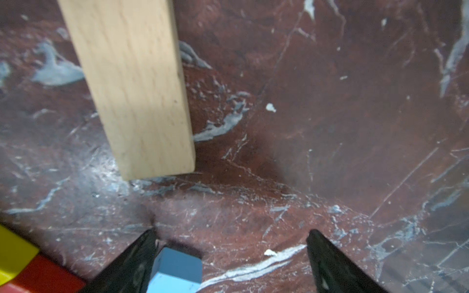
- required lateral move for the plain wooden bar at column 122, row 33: Left.
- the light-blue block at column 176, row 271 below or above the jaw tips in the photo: Below.
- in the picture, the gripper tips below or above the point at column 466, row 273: Above.
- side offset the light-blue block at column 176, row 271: 33 millimeters left.
